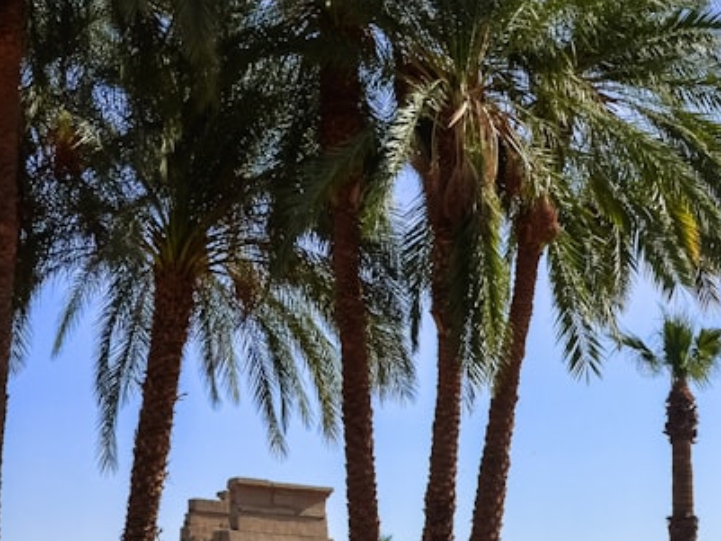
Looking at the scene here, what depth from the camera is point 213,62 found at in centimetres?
1626

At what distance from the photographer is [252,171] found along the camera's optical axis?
18.6 meters

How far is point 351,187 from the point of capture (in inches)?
667

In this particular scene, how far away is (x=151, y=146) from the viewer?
58.3 ft

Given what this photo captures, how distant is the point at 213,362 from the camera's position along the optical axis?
20562 mm

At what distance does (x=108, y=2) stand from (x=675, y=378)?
10.6m

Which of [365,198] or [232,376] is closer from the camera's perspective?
[365,198]

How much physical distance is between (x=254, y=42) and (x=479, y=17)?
2.64 meters

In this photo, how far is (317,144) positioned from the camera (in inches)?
707

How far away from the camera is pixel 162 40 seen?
17.5 meters

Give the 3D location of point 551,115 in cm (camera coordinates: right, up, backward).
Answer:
(192, 156, -1718)

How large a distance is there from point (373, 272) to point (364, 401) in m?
2.92

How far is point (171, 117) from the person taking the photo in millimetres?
17625

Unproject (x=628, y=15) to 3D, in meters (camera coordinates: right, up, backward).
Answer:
(2.67, 2.56, -17.08)

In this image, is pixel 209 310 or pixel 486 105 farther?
pixel 209 310

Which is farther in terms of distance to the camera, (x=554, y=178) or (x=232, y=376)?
(x=232, y=376)

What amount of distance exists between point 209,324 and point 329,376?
1605mm

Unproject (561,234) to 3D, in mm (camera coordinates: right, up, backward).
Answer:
(2023, 364, -17157)

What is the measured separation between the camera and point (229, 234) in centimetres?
1894

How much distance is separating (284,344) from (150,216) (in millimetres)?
2832

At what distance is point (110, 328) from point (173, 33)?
524 centimetres
